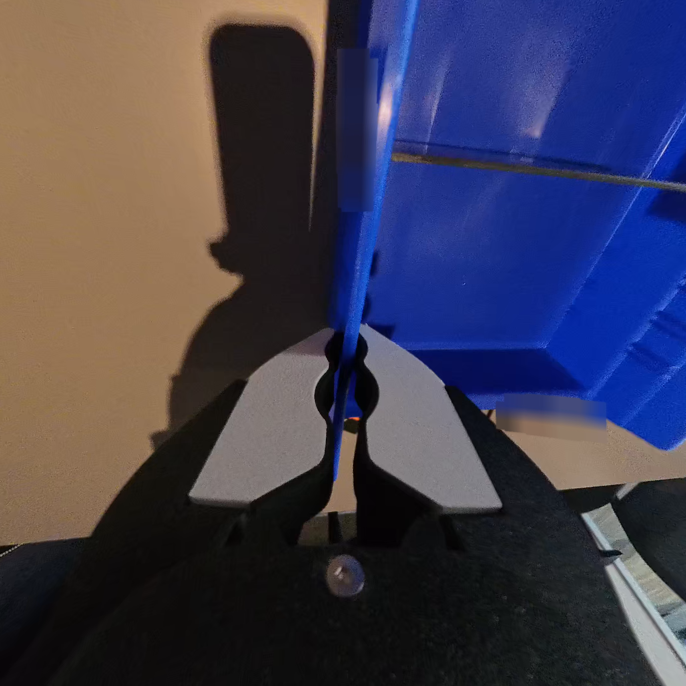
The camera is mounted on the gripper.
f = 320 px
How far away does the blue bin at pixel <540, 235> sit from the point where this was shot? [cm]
19.7

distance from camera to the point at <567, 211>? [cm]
19.0

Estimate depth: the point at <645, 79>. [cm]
15.7

